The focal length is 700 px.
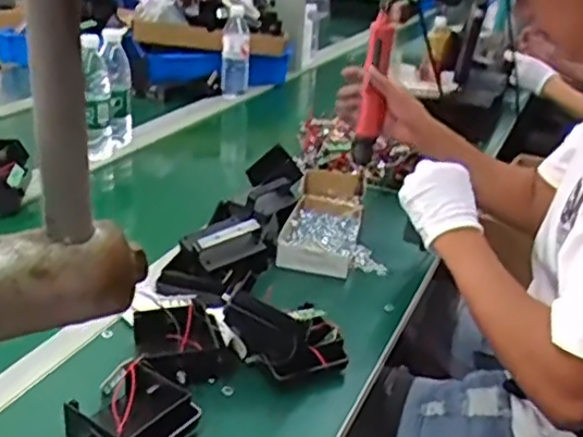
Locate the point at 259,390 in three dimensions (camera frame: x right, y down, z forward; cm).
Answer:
(-3.4, 18.3, 73.6)

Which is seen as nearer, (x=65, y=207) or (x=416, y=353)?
(x=65, y=207)

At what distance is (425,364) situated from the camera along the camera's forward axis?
49.17 inches

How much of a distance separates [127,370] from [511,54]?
1583mm

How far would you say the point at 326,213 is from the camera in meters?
1.095

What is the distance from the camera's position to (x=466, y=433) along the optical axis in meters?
0.878

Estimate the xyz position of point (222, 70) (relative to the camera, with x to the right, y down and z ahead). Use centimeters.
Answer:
(-17.8, -38.2, 178.5)

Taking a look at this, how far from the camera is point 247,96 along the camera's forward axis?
6.126 ft

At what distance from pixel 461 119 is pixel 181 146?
742mm

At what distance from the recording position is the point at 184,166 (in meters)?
1.928

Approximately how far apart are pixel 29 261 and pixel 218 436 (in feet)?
1.634

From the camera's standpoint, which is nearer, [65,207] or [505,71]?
[65,207]

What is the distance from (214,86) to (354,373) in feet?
3.868

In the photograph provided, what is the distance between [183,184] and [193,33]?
426 mm

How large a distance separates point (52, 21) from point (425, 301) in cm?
112.5

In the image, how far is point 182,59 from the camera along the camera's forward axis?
171.3 cm

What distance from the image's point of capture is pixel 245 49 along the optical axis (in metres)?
1.808

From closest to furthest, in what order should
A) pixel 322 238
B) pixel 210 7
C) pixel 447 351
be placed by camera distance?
pixel 322 238 < pixel 447 351 < pixel 210 7

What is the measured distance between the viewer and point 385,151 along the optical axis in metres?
1.238

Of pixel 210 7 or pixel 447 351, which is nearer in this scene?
pixel 447 351

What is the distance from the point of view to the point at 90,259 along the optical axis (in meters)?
0.225

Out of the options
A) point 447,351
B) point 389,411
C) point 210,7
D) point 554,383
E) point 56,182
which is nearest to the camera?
point 56,182

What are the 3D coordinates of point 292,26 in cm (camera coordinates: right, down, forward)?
(0.1, -58.0, 210.5)
